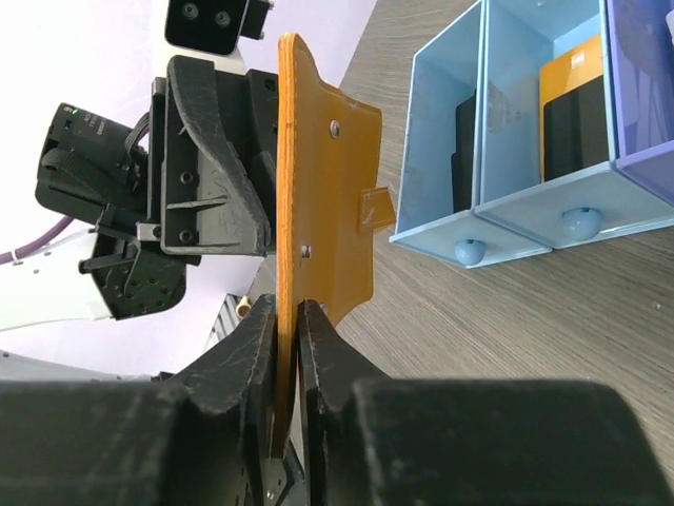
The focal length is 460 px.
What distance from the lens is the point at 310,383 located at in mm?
81

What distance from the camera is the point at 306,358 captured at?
94mm

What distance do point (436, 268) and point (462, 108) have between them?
133 mm

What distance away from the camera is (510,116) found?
304 millimetres

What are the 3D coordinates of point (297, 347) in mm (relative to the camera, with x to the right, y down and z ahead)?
(-10, 24, 115)

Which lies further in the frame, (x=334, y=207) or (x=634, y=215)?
(x=634, y=215)

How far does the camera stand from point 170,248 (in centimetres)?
21.6

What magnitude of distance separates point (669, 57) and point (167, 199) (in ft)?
0.93

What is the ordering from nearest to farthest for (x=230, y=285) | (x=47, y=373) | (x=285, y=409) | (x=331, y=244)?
(x=285, y=409), (x=331, y=244), (x=47, y=373), (x=230, y=285)

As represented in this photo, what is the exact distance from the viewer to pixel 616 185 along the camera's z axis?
22.1 centimetres

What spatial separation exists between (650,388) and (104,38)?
688mm

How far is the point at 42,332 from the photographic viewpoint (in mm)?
707

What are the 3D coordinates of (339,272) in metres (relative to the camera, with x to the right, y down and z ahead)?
(0.000, 0.007, 0.163)

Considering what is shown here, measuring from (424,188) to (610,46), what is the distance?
14.7cm

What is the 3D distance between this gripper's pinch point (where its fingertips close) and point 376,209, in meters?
0.06

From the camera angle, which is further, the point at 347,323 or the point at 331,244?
the point at 347,323

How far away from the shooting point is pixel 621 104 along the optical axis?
21.8 centimetres

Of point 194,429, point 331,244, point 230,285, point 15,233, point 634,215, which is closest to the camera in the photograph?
point 194,429

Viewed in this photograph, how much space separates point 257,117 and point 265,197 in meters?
0.05

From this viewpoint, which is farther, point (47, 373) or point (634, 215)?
point (47, 373)

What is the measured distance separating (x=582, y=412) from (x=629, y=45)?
0.867ft

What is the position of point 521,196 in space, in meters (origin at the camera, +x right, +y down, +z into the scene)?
(0.095, -0.029, 0.245)

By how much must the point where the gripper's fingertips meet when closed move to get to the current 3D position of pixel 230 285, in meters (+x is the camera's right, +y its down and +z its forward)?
(-0.178, 0.041, 0.662)

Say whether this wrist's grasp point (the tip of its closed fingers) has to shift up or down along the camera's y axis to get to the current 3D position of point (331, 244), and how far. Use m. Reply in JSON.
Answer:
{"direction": "up", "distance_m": 0.020}

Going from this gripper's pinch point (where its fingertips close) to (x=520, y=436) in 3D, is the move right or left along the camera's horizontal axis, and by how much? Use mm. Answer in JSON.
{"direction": "right", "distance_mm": 30}

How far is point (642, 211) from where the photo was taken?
24.4 centimetres

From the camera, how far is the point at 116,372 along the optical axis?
78.8cm
